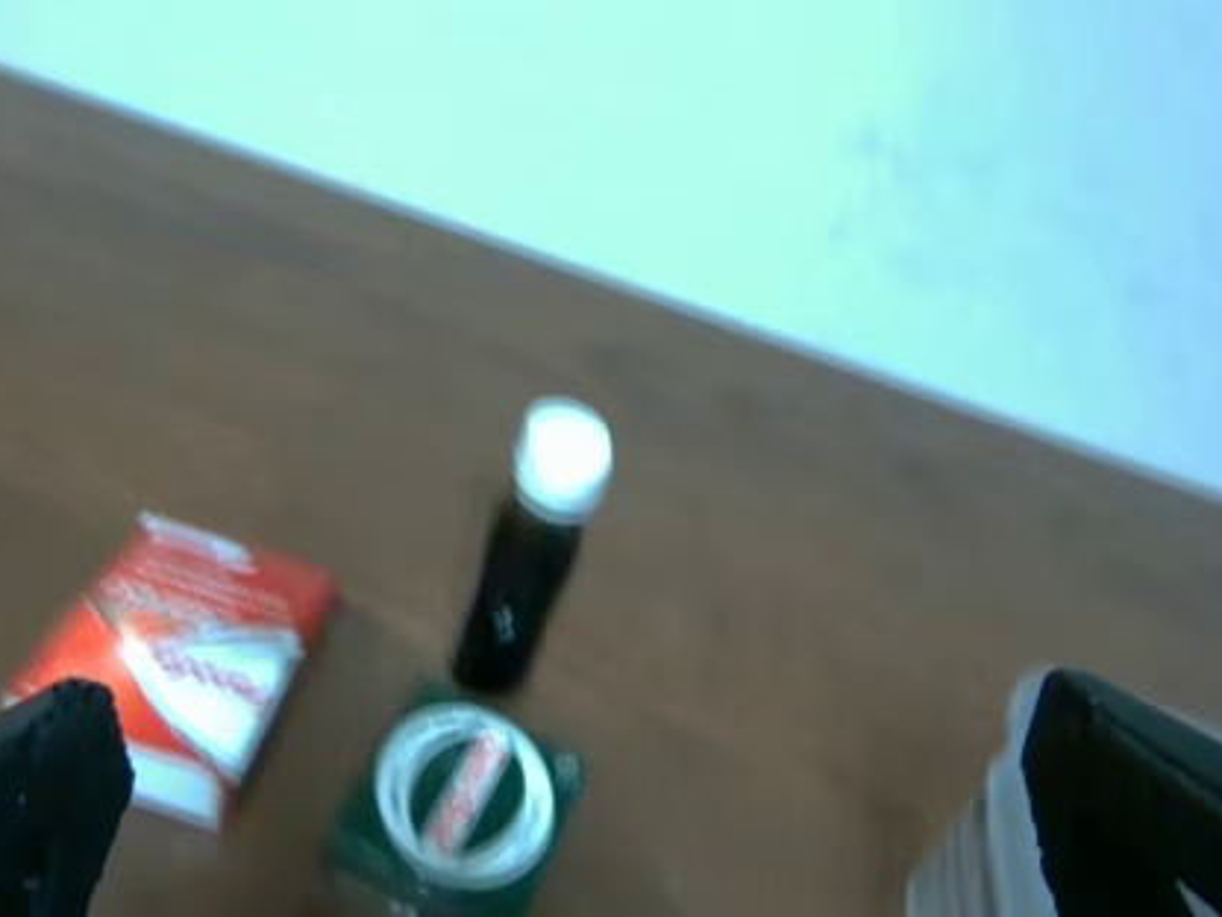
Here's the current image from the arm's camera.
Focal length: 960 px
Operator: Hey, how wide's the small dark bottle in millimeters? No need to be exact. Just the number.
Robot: 29
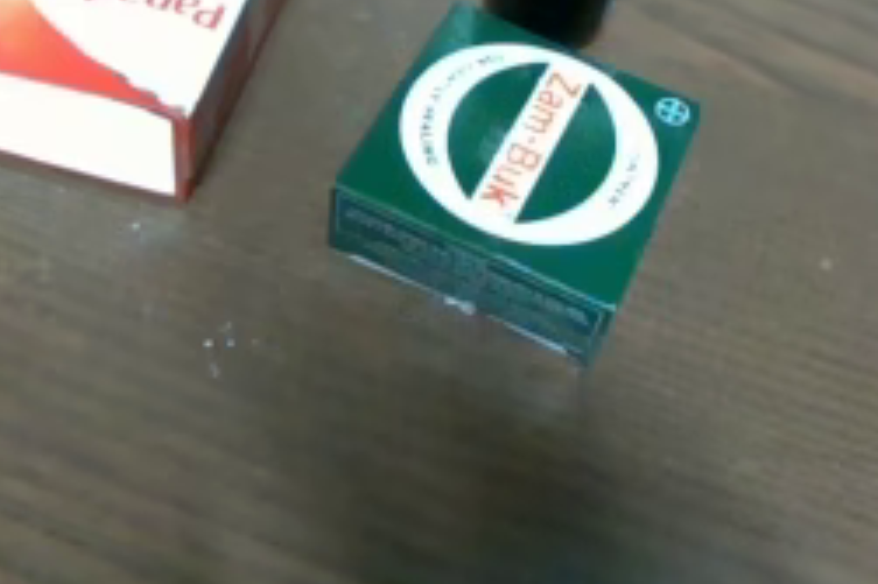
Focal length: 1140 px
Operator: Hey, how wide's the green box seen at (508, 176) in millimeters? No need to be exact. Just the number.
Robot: 62
